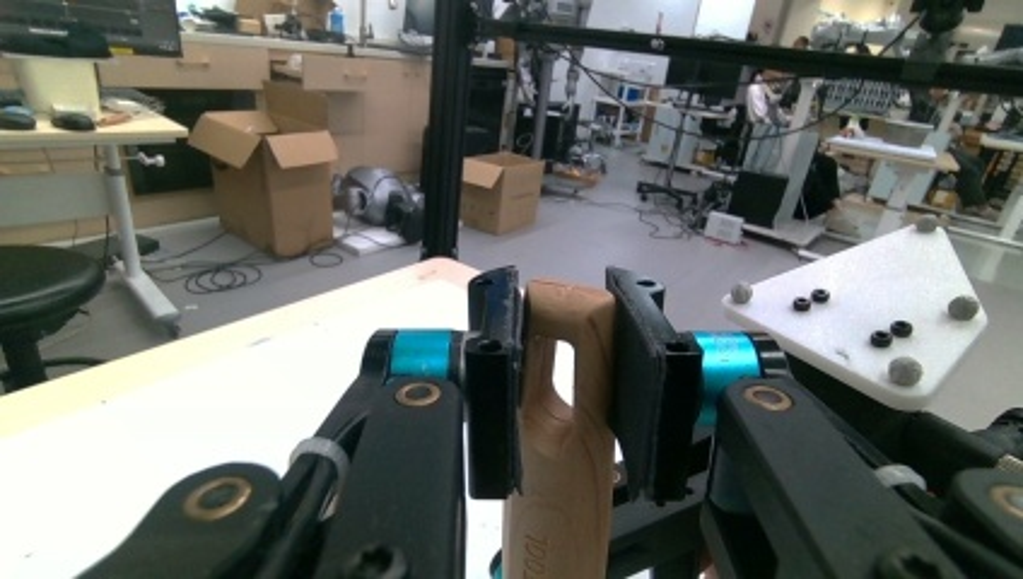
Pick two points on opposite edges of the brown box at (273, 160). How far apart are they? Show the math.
Actual span ≈ 65.7 cm
Edges: (254, 111), (308, 248)
Span in the image = √((308 − 254)² + (248 − 111)²) = 147 px
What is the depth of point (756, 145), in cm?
322.9
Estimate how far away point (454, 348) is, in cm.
8.2
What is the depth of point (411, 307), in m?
0.643
